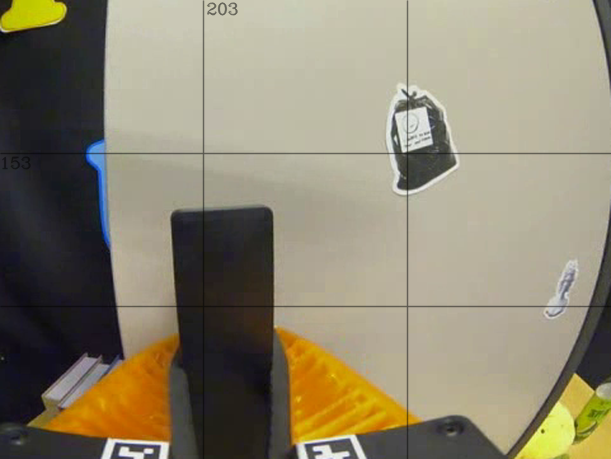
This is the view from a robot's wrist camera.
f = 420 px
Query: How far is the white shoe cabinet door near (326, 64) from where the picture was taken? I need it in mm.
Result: around 162 mm
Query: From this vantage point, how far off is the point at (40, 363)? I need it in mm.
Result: around 775 mm
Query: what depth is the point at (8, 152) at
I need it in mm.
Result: around 683 mm
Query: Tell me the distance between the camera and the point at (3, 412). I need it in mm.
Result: around 738 mm
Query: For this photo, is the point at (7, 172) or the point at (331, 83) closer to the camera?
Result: the point at (331, 83)
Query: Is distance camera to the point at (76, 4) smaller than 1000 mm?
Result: yes
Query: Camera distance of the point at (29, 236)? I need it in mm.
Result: around 721 mm
